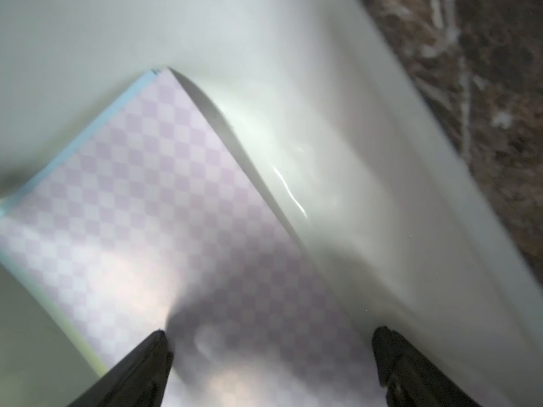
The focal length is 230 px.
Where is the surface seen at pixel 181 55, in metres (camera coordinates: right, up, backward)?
(-0.036, 0.055, -0.093)

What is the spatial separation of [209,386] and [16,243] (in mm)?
100

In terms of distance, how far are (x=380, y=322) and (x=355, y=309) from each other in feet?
0.041

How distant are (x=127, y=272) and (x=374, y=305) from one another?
109 millimetres

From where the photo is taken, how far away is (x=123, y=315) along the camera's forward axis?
97mm

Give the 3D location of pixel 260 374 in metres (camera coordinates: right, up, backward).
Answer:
(-0.005, -0.071, -0.099)

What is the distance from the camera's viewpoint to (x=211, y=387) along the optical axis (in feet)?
0.327

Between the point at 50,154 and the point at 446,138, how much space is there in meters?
0.168

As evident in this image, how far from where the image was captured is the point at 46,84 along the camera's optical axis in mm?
94

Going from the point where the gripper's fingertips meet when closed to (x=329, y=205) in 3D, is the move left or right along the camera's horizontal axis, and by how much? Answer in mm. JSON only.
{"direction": "right", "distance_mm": 25}

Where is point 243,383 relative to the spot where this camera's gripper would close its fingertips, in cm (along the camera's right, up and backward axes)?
(-1.3, -2.2, -0.6)

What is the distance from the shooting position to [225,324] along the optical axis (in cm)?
9.8

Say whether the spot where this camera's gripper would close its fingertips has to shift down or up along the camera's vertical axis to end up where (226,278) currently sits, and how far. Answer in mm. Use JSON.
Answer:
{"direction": "up", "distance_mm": 23}

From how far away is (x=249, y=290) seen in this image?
0.323 ft

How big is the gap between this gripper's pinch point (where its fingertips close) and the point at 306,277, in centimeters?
2.7

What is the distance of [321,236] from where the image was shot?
100mm

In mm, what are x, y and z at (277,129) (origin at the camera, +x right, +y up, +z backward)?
(3, 29, -96)

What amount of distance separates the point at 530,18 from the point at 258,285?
0.158m

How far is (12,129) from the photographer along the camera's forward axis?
0.094 meters

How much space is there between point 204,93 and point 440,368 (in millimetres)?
152

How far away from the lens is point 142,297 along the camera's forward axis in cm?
9.6

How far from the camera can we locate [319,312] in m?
0.099
